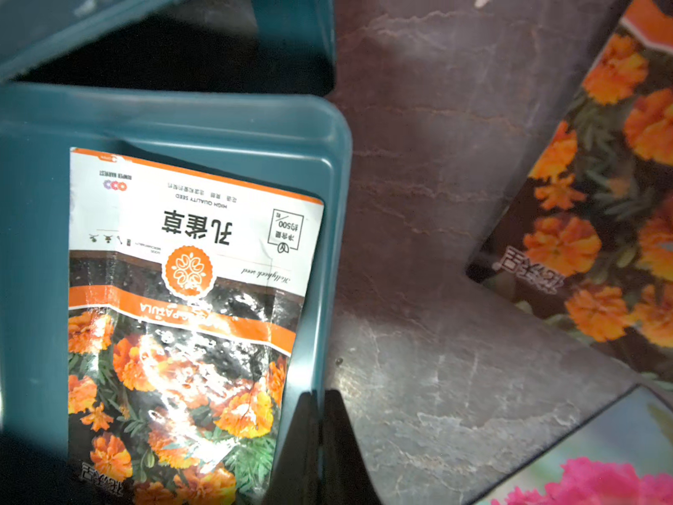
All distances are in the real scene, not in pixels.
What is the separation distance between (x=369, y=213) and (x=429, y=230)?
28 millimetres

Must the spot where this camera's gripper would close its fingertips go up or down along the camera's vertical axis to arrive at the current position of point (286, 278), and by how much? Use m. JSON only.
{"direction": "up", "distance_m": 0.039}

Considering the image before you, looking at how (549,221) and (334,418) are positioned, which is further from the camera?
(549,221)

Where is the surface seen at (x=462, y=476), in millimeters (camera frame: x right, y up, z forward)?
(61, -103, 146)

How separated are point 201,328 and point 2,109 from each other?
5.24 inches

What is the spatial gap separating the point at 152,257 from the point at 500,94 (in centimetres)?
16.1

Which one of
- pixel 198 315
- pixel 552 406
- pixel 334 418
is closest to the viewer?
pixel 334 418

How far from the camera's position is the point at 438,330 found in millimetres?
137

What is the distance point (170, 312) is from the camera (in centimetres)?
11.8

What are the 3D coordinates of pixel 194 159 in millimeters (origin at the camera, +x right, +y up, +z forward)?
(-64, 39, 121)

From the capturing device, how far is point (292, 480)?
6.1 centimetres

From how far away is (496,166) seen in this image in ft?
0.415

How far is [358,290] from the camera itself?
137mm

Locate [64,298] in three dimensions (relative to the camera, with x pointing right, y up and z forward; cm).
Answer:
(-13.4, -2.1, 13.0)

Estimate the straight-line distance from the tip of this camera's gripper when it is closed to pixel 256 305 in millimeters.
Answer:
46

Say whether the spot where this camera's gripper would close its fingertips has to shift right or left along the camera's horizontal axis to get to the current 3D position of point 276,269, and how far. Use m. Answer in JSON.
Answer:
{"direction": "left", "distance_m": 0.019}

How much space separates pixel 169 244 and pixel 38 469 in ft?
0.457

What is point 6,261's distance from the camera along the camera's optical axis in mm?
129

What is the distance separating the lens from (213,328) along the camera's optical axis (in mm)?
119

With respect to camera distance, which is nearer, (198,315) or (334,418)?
(334,418)

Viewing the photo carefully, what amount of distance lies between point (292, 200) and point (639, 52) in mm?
142

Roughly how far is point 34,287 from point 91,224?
0.053 meters

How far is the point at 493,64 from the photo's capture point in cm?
12.1

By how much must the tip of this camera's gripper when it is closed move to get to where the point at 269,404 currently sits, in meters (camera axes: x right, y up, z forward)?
(-0.023, -0.013, 0.028)

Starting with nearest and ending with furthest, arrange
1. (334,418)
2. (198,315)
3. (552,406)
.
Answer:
(334,418) < (198,315) < (552,406)

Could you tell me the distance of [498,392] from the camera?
5.49 inches
